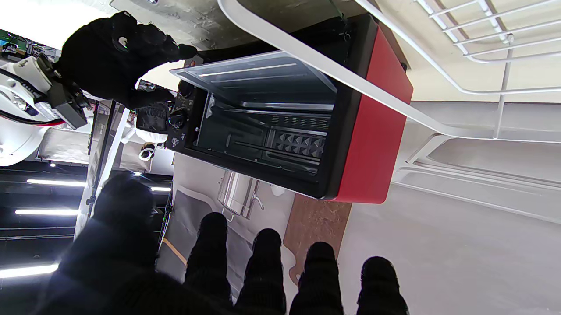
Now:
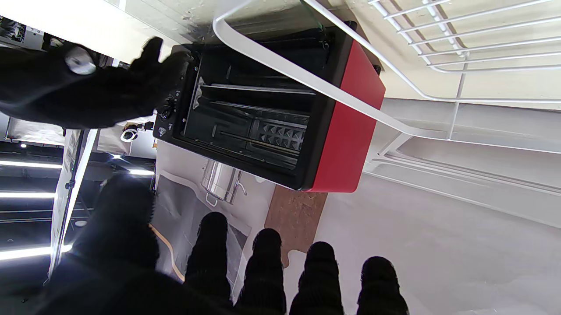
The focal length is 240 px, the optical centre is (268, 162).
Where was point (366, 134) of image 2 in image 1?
[394, 136]
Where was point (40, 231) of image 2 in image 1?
[65, 247]
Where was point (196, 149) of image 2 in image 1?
[209, 158]
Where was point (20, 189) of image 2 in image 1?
[48, 206]
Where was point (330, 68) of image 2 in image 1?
[353, 61]
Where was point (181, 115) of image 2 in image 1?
[194, 124]
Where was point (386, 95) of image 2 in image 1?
[414, 97]
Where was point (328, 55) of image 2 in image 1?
[350, 48]
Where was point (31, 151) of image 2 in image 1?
[59, 170]
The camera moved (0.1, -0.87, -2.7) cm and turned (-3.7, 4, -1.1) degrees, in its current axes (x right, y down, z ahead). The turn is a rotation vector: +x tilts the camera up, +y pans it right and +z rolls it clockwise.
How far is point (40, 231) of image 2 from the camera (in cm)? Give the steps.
In image 1: (65, 247)
Lens distortion: small
Without the rotation = (65, 247) rotated by (3.7, -4, 1.1) degrees = (38, 231)
Parallax in x = 38 - 40 = -2 px, too small to triangulate
Depth by eye ≈ 302.9 cm
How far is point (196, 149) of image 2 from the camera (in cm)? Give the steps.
In image 1: (209, 158)
Lens distortion: small
Without the rotation = (209, 158) rotated by (3.7, -4, 1.1) degrees = (191, 141)
Parallax in y = 141 - 149 = -8 px, too small to triangulate
Depth by eye ≈ 34.6 cm
